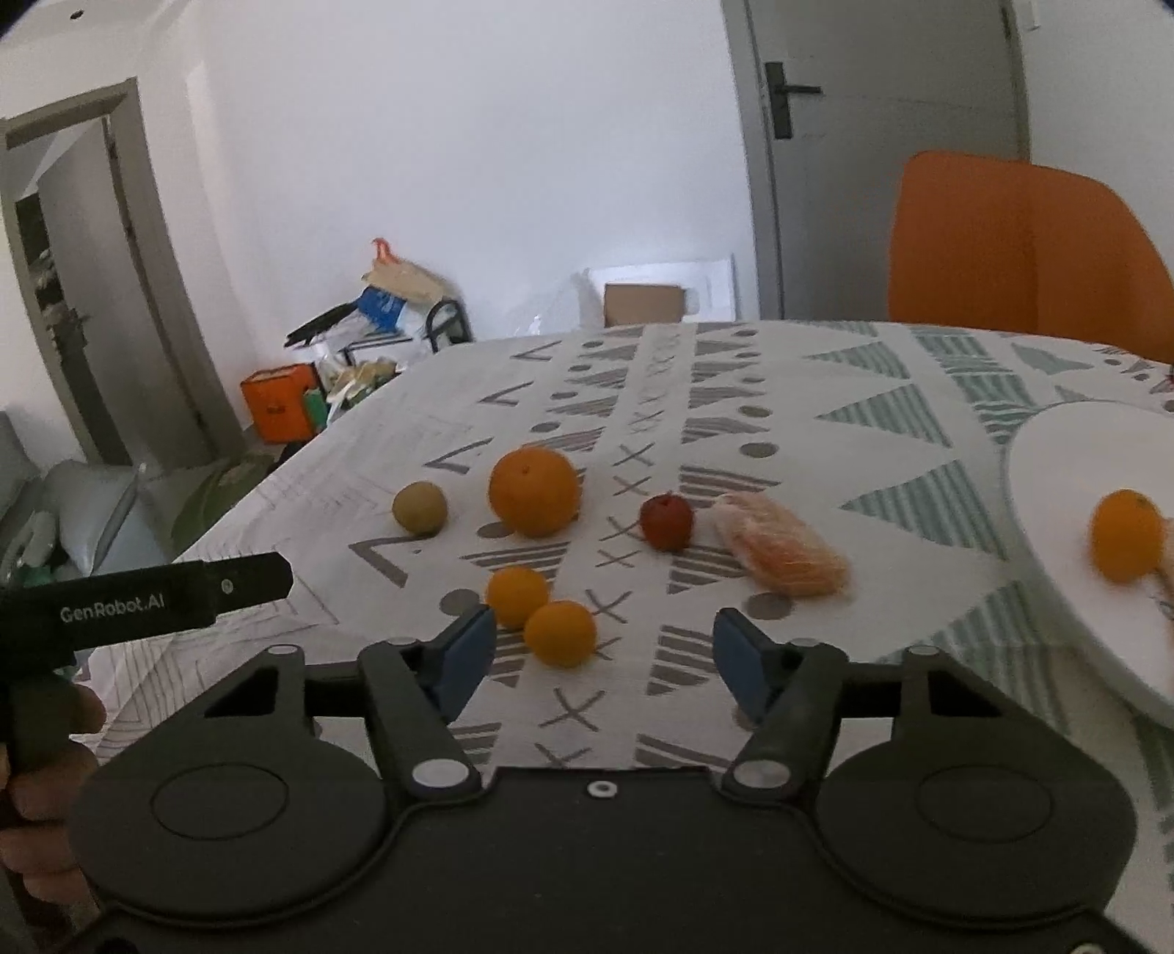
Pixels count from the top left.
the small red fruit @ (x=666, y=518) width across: 22 mm
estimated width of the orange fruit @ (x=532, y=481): 41 mm
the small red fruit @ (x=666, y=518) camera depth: 224 mm
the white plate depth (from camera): 180 mm
